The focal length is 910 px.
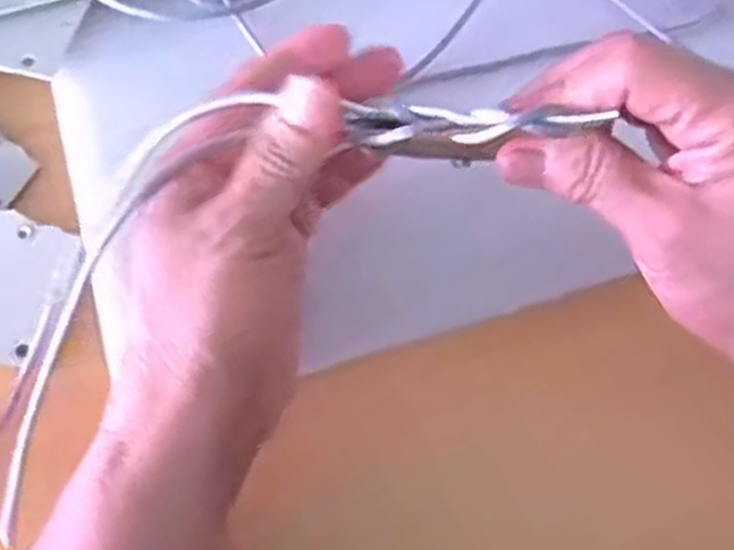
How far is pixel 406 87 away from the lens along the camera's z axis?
1.229ft

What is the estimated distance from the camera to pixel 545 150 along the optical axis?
0.277 metres

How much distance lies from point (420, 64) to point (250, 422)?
0.568 feet

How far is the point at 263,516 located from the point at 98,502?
0.113 meters

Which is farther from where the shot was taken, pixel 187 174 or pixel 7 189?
pixel 7 189

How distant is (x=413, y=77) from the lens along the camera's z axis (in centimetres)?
37.6

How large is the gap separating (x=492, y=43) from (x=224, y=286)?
18.2 cm

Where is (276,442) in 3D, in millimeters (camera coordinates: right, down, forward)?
(-36, 67, 371)

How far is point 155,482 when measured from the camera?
0.261 meters

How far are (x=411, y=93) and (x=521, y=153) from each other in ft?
0.358

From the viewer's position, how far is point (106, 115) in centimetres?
36.1

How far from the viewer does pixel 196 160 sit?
11.03 inches

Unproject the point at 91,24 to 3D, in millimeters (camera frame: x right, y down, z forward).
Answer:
(-115, -105, 371)

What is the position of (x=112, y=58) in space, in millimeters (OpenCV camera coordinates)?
(-105, -89, 368)

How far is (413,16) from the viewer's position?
1.255 feet

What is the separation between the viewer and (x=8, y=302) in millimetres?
340

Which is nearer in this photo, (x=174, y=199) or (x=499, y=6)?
(x=174, y=199)

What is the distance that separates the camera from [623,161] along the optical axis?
10.64 inches

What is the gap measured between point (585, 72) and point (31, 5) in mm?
238

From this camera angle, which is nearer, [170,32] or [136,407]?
[136,407]
